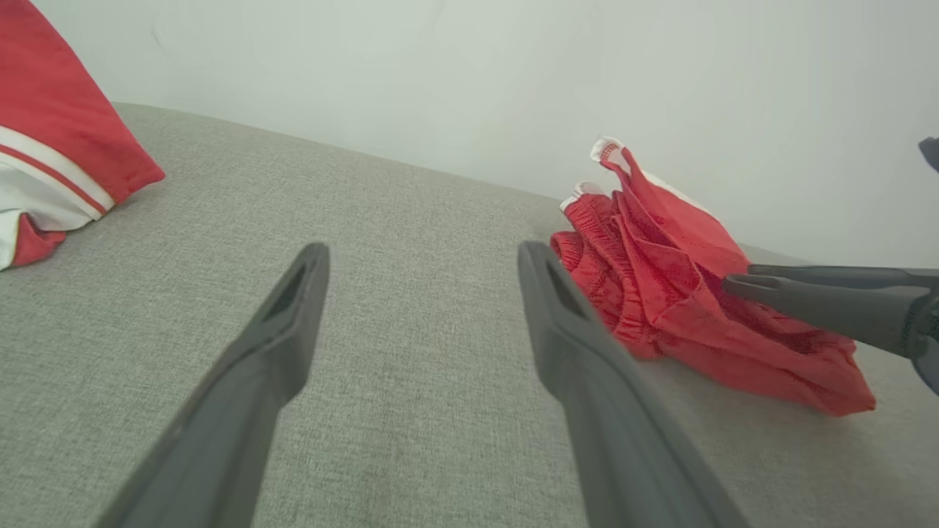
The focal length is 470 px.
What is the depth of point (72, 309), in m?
0.218
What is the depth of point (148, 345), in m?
0.211
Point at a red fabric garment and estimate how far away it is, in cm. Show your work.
Pixel: (647, 254)
Edge pixels: (576, 199), (807, 405)
Size in the image = sqrt((807 - 576)**2 + (405 - 199)**2) = 310 px
Actual size ~ 18.0 cm
Depth = focal length * actual size / size in the image = 470 * 18.0 / 310 = 27.3 cm
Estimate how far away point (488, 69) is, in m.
0.560
